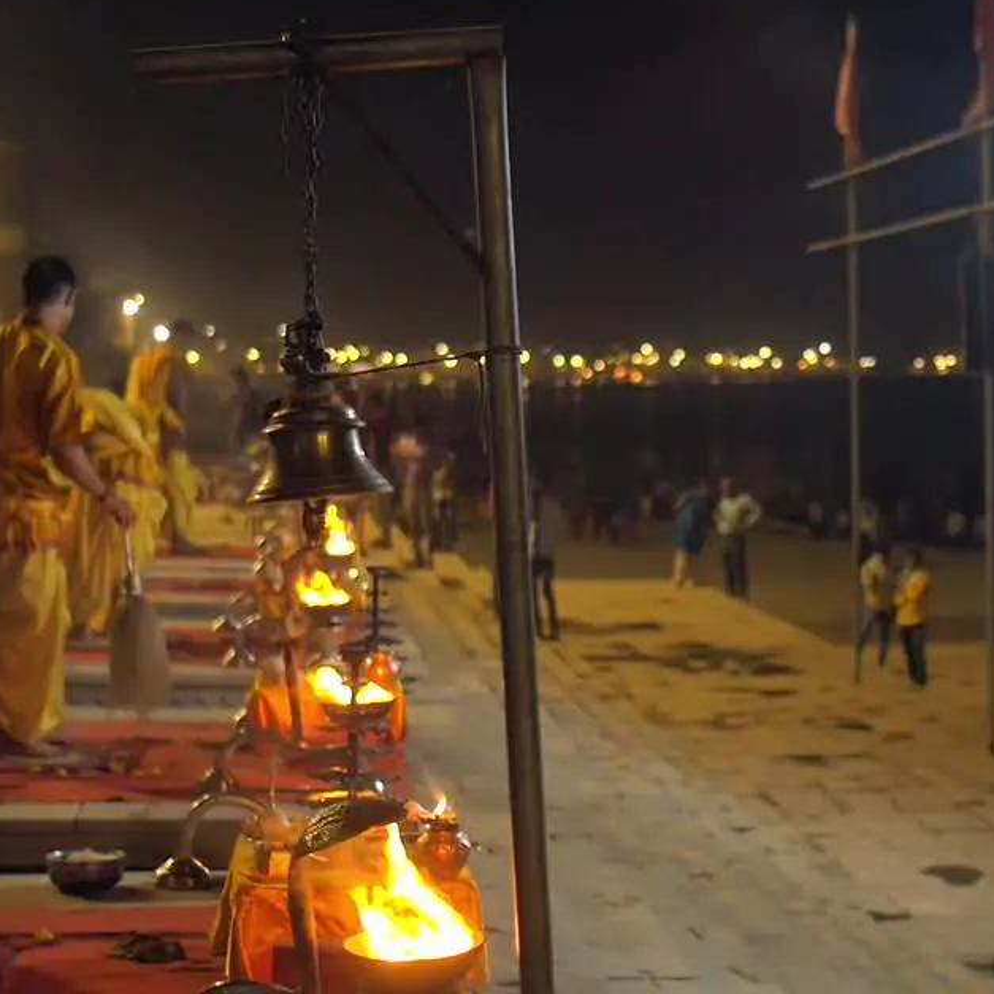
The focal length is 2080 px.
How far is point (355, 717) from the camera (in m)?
8.805
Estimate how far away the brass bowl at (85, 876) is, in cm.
719.1
